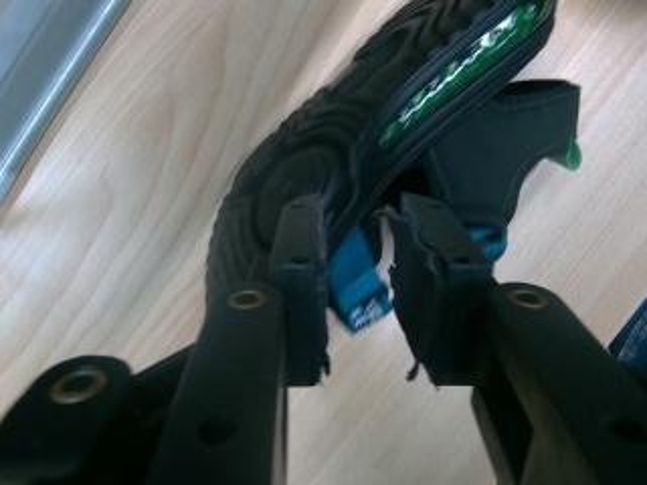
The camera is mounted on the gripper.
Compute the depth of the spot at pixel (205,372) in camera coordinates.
The spot at pixel (205,372) sits about 6.2 cm away.
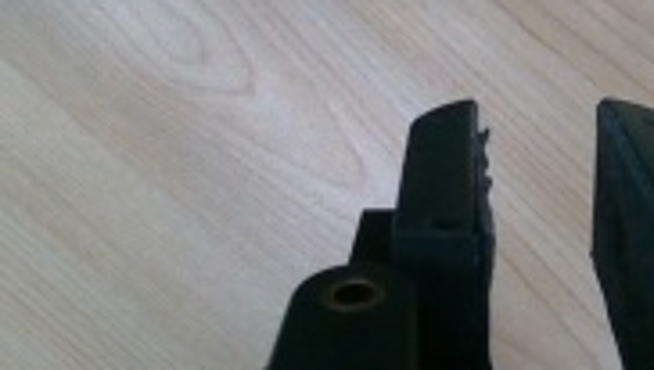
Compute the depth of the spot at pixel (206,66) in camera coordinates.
The spot at pixel (206,66) sits about 20.1 cm away.
